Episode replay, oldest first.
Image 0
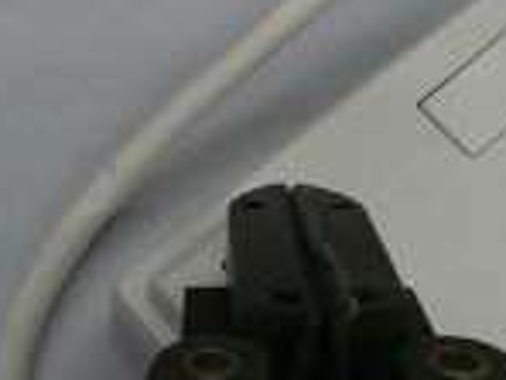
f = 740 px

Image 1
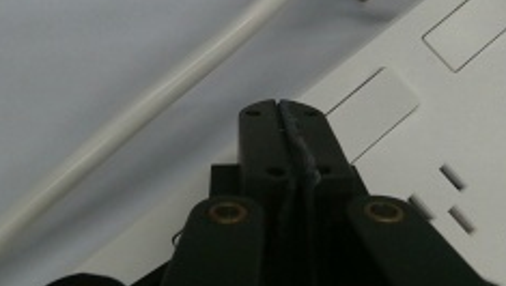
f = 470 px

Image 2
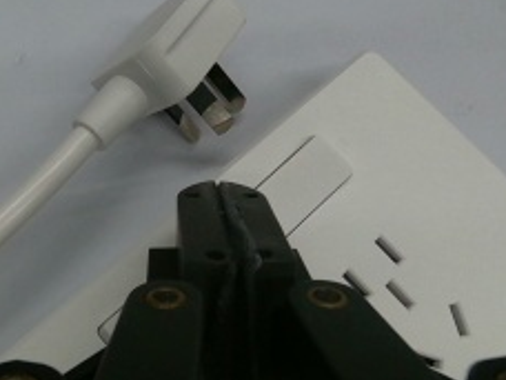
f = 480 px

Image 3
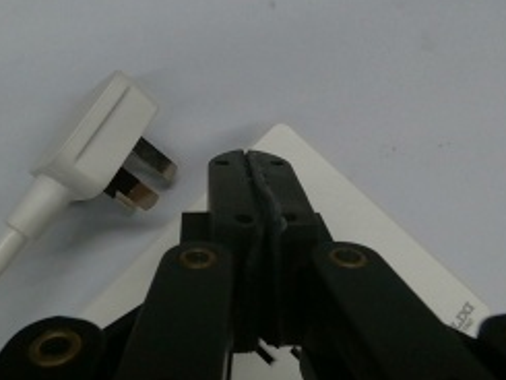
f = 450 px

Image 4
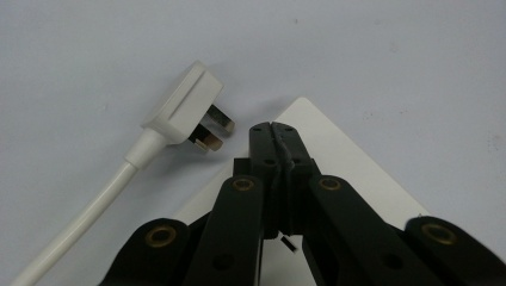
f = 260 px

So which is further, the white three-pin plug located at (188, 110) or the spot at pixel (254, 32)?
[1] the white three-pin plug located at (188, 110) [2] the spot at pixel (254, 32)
[2]
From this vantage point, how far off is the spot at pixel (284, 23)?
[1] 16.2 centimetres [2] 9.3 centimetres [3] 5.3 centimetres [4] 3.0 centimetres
[1]
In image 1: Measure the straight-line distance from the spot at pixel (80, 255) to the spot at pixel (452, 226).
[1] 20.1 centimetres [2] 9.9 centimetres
[2]
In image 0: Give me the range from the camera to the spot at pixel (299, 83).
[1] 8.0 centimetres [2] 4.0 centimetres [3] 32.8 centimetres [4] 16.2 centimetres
[4]
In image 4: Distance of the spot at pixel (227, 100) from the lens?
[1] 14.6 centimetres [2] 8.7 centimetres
[1]
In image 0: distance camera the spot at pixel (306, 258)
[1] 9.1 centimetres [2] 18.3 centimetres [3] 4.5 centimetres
[1]
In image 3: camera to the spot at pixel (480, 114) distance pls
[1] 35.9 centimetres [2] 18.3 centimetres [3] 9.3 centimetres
[2]
